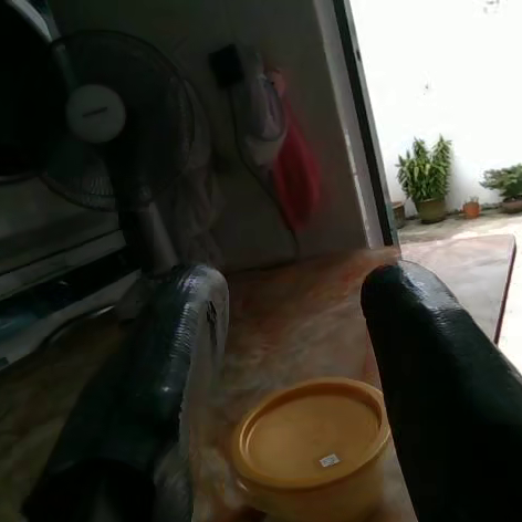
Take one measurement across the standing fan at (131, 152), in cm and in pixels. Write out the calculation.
Actual size ≈ 26.1 cm
Endpoints: (53, 147), (188, 156)
Size in the image = √((188 − 53)² + (156 − 147)²) = 135 px
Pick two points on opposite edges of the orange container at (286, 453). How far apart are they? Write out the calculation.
Actual size ≈ 11.5 cm
Endpoints: (230, 453), (384, 453)
Size in the image = 384 − 230 = 154 px
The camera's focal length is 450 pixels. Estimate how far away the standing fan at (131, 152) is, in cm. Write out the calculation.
Depth = focal length × actual size / size in the image = 450 × 26.1 / 135 = 87.0 cm
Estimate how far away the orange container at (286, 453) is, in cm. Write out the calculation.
Depth = focal length × actual size / size in the image = 450 × 11.5 / 154 = 33.6 cm
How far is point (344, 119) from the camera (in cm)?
100.4
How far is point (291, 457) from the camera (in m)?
0.335
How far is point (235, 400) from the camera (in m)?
0.521
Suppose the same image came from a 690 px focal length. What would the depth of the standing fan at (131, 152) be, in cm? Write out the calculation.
Depth = focal length × actual size / size in the image = 690 × 26.1 / 135 = 133.4 cm
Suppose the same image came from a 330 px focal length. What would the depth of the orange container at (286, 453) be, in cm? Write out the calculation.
Depth = focal length × actual size / size in the image = 330 × 11.5 / 154 = 24.6 cm
